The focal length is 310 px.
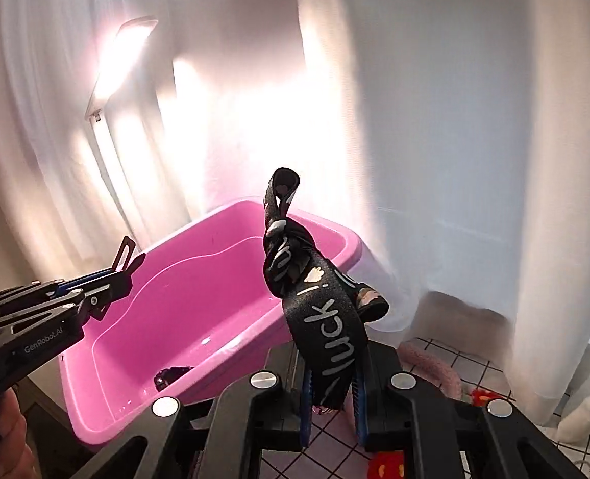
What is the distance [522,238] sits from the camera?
0.833ft

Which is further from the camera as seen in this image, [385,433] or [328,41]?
[328,41]

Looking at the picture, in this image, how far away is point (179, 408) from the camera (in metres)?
0.064

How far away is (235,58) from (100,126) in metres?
0.278

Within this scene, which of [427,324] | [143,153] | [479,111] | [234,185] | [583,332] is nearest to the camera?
[583,332]

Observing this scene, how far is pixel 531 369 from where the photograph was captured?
240 mm

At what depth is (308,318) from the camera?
0.292 feet

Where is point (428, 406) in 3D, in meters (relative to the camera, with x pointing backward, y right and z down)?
(-0.061, 0.030, 0.039)

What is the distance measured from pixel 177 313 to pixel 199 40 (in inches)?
14.96

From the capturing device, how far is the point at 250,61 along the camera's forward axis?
349mm

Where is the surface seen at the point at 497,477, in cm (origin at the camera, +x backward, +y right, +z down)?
(-3.9, 3.9, 4.8)

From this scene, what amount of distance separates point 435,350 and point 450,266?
135 millimetres

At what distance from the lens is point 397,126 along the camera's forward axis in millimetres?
231

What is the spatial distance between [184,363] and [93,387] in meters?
0.176

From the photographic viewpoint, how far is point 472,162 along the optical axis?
0.264m

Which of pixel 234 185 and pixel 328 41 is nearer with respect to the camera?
pixel 328 41

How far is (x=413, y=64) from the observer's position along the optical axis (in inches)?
8.54

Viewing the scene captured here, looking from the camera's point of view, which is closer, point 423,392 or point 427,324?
point 423,392

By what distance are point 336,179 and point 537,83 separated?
21.2cm

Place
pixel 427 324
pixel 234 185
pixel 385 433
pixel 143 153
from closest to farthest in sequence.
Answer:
pixel 385 433 < pixel 427 324 < pixel 234 185 < pixel 143 153

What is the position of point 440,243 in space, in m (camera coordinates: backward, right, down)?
(-0.339, 0.168, 0.004)

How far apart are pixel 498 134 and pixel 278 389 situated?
0.916ft

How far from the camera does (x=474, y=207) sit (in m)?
0.287
